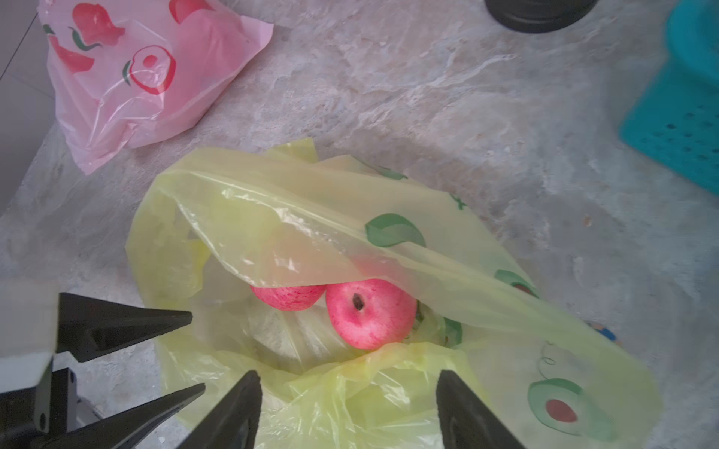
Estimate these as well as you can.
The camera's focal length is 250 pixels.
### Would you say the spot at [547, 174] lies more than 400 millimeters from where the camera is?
no

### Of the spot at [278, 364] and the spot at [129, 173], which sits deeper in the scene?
the spot at [129, 173]

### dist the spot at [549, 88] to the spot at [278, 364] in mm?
397 millimeters

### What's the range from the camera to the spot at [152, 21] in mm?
284 millimeters

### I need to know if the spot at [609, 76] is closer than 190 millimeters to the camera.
no

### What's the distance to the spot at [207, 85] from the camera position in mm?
332 millimeters

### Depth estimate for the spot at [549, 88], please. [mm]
263 millimeters

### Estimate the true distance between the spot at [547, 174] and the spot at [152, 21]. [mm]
452 millimeters

